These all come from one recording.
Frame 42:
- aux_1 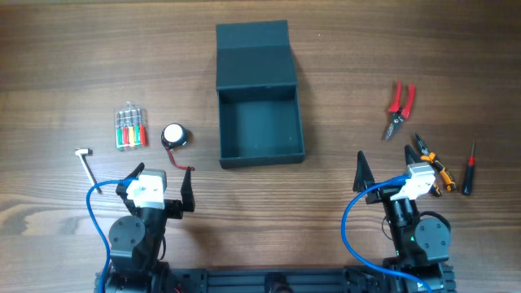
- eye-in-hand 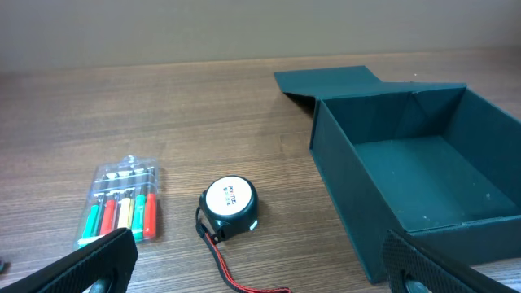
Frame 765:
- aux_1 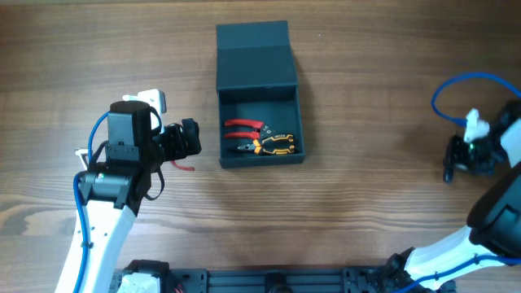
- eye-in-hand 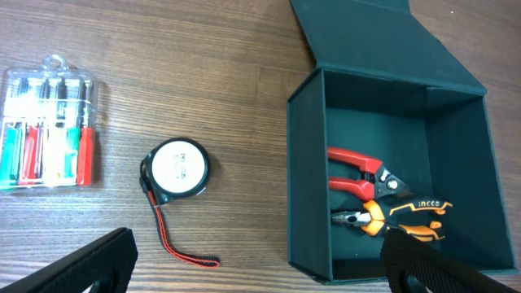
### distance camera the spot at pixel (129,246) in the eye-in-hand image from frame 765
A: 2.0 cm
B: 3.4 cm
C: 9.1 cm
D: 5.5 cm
C

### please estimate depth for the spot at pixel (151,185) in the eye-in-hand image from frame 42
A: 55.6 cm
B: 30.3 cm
B

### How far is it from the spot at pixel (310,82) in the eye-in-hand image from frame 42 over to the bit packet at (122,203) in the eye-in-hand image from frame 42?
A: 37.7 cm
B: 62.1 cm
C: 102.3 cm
A

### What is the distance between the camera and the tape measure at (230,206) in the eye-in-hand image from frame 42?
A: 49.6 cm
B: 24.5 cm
B

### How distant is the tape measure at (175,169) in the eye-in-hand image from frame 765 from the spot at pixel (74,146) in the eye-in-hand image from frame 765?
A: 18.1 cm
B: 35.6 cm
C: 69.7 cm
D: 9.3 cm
D

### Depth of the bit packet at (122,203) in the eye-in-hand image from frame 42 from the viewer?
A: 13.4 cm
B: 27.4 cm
B

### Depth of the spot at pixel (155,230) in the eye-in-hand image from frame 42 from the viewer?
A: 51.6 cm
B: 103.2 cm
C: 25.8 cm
C

